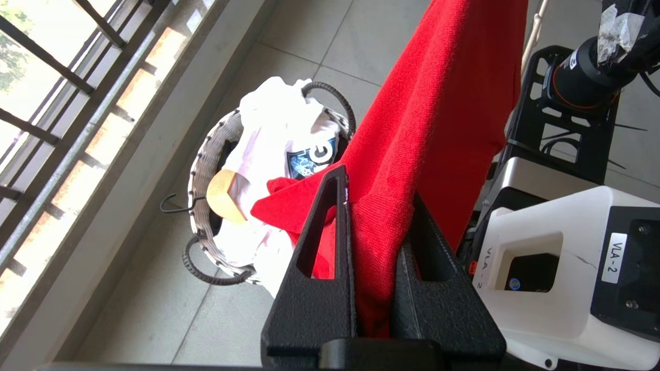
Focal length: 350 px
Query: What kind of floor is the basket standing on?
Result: It is standing on a grey tiled floor.
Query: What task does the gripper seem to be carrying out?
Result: It seems to be handling laundry, moving a piece of cloth at a basket of clothes.
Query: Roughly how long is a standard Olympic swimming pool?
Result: A standard Olympic swimming pool is 50 metres long.
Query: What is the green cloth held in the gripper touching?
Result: The held cloth is red, not green.
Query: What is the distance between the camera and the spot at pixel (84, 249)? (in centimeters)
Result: About 80.8 cm.
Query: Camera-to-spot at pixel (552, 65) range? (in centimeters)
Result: About 57.4 cm.
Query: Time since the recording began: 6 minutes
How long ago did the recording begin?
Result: The recording began 6 minutes ago.
